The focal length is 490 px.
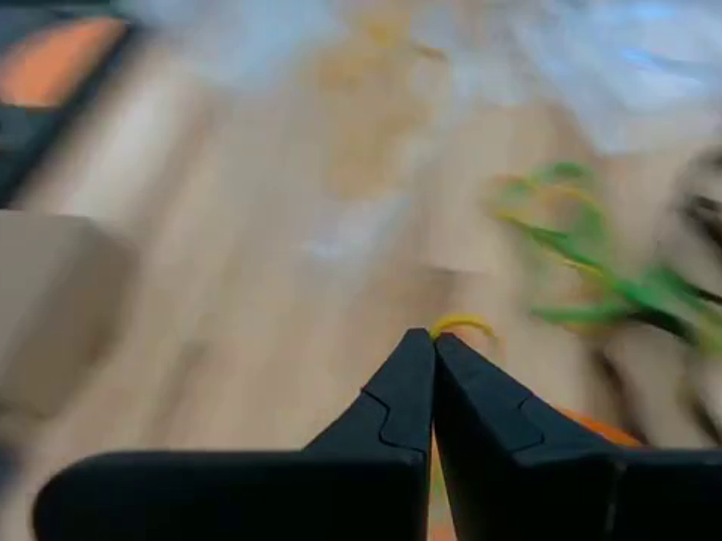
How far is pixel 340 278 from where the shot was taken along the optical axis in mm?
297

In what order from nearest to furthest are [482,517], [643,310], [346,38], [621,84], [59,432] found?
1. [482,517]
2. [643,310]
3. [59,432]
4. [621,84]
5. [346,38]

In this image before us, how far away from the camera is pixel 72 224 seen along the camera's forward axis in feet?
0.943

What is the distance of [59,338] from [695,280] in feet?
1.145

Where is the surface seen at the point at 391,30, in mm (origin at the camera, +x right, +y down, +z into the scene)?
(28, -213, 432)

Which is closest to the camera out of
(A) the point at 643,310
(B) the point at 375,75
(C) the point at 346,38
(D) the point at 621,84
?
(A) the point at 643,310

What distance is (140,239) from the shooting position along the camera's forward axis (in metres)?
0.343

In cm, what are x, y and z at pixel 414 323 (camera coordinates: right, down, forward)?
(3.0, 3.0, 27.1)

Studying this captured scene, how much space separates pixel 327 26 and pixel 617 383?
1.280 feet

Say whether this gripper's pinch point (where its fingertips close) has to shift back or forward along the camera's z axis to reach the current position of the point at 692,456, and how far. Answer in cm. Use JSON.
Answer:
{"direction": "back", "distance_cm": 7.3}

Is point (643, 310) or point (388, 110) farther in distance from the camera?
point (388, 110)

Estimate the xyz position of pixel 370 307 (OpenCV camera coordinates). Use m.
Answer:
(0.006, 0.021, 0.282)

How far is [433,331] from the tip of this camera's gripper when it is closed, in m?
0.160

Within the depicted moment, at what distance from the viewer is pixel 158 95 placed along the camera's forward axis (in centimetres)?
43.5

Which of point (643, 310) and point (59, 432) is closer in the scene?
point (643, 310)

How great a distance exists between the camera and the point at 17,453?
271 millimetres

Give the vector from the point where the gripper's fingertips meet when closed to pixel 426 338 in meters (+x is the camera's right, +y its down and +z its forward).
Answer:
(-0.003, -0.006, -0.008)

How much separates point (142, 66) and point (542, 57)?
14.06 inches

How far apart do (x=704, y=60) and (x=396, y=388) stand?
0.404m

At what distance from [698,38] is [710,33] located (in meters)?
0.011

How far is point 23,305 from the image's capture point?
0.853 ft

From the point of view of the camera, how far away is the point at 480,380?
7.8cm

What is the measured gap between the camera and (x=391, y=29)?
433mm

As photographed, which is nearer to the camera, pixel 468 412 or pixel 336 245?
pixel 468 412

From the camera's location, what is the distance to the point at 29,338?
25.5 centimetres

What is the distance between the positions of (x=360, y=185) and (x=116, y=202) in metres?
0.182

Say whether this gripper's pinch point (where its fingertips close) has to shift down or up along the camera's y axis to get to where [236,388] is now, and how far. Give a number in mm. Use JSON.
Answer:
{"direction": "down", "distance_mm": 44}
